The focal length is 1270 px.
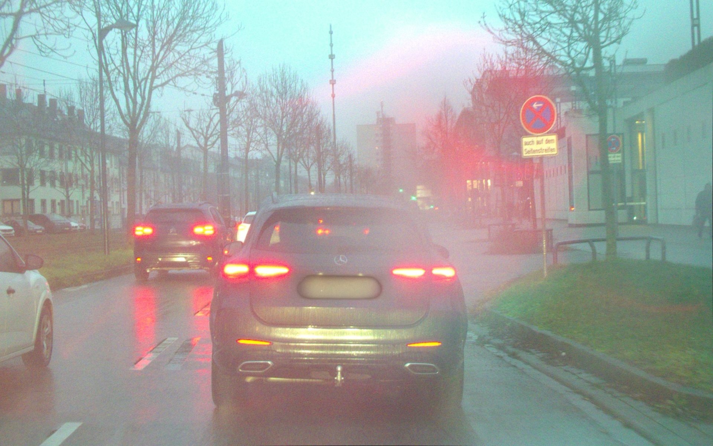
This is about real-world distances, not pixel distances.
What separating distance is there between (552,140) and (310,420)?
11.8m

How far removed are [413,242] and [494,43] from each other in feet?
37.7

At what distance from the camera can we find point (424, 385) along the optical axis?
27.4 feet

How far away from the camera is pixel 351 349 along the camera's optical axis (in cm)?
834

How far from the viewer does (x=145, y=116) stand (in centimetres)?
3686

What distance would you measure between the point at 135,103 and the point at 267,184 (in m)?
28.9

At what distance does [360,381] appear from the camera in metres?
8.35

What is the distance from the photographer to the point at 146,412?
321 inches

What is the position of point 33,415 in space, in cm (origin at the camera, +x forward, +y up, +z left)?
(942, -145, 237)

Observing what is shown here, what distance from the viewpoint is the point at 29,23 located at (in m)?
24.2

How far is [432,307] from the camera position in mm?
8361

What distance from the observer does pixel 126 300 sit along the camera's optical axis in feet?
27.2

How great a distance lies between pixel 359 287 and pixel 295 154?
969 millimetres

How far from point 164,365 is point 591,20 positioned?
53.0ft

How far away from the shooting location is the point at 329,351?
834 cm

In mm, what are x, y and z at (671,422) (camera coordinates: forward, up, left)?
(8724, -1384, -2173)

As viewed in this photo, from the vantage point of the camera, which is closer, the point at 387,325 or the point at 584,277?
the point at 387,325

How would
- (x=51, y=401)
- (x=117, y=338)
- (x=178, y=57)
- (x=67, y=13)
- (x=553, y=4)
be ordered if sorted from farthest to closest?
1. (x=178, y=57)
2. (x=67, y=13)
3. (x=553, y=4)
4. (x=51, y=401)
5. (x=117, y=338)

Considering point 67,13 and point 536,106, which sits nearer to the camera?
point 536,106

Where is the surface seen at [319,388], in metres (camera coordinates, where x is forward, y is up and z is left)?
(8.32, -1.10, 0.22)

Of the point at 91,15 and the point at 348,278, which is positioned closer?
the point at 348,278

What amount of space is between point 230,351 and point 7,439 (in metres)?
1.69

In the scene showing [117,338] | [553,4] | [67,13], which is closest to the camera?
[117,338]
